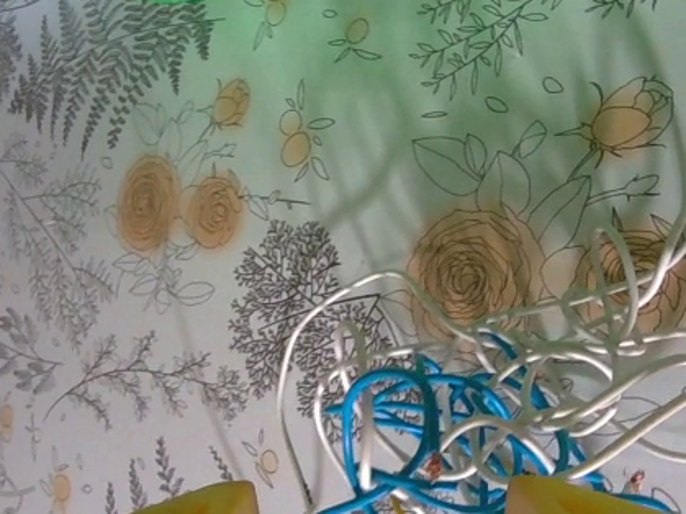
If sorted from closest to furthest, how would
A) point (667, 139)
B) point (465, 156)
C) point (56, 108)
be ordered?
point (667, 139)
point (465, 156)
point (56, 108)

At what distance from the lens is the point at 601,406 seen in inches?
5.43

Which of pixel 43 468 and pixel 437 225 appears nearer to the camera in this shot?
pixel 437 225

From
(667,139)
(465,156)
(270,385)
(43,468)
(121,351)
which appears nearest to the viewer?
(667,139)

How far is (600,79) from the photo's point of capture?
153mm

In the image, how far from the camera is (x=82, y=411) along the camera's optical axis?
27.3cm

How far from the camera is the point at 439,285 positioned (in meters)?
0.175

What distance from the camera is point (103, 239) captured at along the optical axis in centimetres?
27.6

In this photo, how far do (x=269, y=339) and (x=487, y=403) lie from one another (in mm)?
84

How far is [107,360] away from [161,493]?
0.061 metres

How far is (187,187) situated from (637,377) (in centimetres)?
17.3

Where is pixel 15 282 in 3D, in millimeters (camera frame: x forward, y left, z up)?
(320, 160, -13)

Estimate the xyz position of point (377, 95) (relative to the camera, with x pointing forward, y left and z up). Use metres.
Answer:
(0.195, -0.011, 0.049)

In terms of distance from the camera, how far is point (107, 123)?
283 mm

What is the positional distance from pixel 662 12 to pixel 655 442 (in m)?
0.099

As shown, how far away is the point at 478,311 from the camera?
16.7 cm

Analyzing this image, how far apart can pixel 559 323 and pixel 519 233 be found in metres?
0.025

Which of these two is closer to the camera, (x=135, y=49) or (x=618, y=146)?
(x=618, y=146)

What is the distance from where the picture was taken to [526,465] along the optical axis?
0.504ft

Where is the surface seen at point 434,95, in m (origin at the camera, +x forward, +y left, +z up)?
(0.182, -0.026, 0.046)

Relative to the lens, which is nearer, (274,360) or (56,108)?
(274,360)

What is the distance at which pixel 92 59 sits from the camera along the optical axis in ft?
0.971

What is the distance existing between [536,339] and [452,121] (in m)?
0.064
